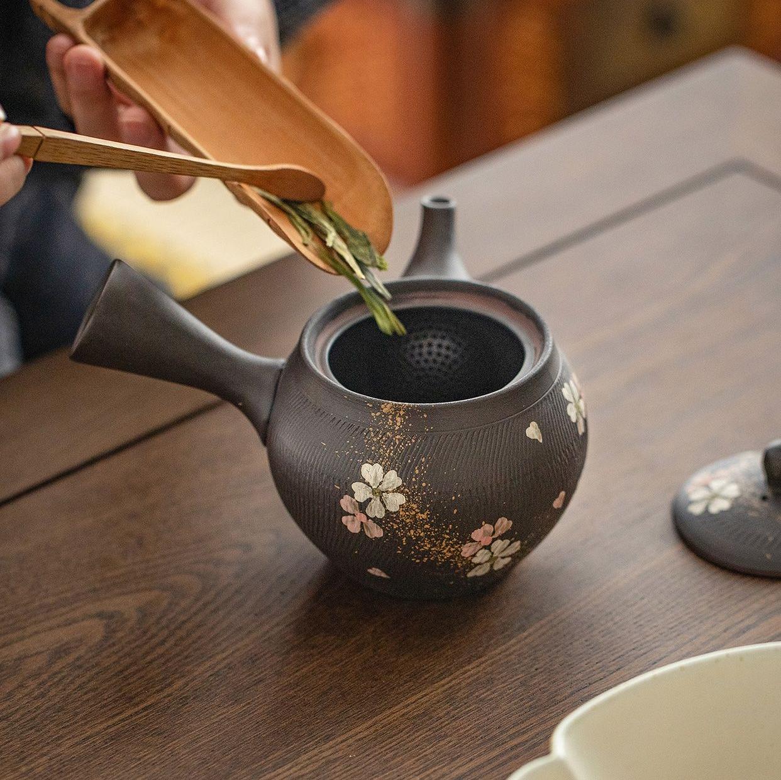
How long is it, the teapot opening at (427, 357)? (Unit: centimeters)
I'd say 6.6 cm.
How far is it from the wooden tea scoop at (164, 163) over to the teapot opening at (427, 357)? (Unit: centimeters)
About 11.3 cm.
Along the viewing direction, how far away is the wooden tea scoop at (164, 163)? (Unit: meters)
It's roughly 0.472 m from the lens.
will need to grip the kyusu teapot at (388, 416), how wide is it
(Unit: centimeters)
Best guess: 11.5 cm.
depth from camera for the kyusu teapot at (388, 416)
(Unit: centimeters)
Maybe 46.4 cm.
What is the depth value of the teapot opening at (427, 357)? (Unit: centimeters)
53.0 cm, roughly.
